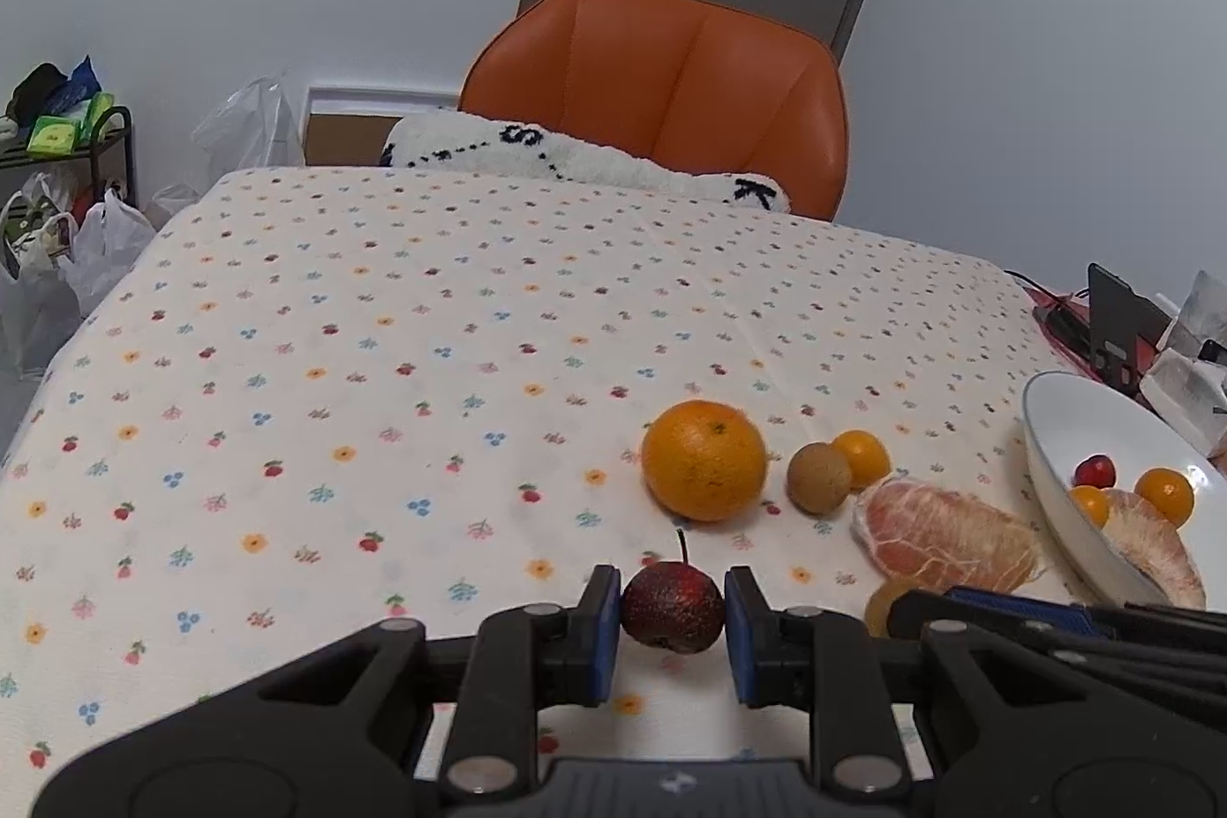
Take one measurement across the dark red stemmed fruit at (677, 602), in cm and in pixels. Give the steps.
True size ≈ 2.5 cm
Opposite edges: (641, 569), (717, 639)
Size in the image = √((717 - 641)² + (639 - 569)²) = 103 px
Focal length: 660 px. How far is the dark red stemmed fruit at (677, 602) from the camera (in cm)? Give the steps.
Depth = focal length × true size / size in the image = 660 × 2.5 / 103 = 16.0 cm
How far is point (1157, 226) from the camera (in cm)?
83.6
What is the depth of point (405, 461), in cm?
21.1
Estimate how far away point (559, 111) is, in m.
0.748
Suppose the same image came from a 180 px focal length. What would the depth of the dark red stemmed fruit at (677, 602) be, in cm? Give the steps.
Depth = focal length × true size / size in the image = 180 × 2.5 / 103 = 4.4 cm
